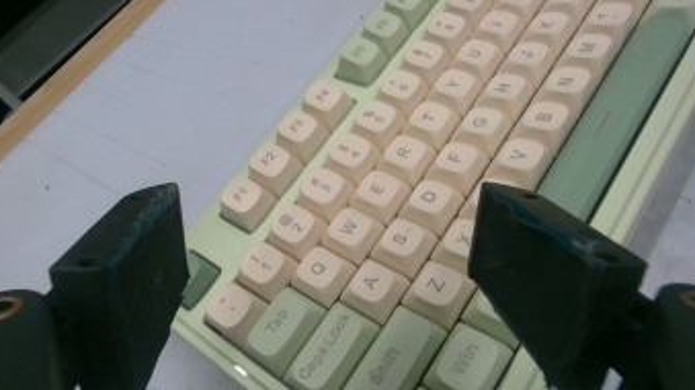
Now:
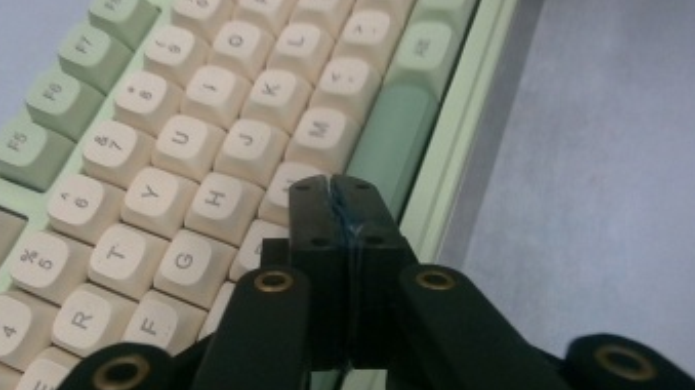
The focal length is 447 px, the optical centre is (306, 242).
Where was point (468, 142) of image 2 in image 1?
out of view
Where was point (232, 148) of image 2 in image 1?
[515, 59]
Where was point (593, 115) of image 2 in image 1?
out of view
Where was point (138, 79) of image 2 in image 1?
[444, 17]
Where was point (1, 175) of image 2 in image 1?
[336, 76]
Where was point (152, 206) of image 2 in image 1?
[455, 90]
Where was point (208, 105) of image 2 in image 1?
[494, 34]
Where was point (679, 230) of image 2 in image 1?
out of view
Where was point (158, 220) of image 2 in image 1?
[458, 99]
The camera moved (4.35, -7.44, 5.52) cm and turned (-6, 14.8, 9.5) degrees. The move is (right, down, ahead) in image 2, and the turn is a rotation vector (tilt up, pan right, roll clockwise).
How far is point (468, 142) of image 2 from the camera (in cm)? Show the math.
Same point in image 1: out of view, so can't triangulate
Depth by eye: about 12.7 cm
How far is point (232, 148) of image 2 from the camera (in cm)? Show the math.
Same point in image 1: (515, 59)
Lens distortion: small
Without the rotation = (515, 59) rotated by (6, -14.8, -9.5) degrees = (359, -5)
Disparity in y = -5 - 148 = -153 px
Pixels from centre = -5 - 242 = -247 px
Depth = (focal length * move down - pixels from centre * move ahead) / disparity = (447 * (-7.44) - (-247) * 5.52) / (-153) = (-3325.68 - (-1363.44)) / (-153) = -1962.24 / (-153) = 12.8 cm
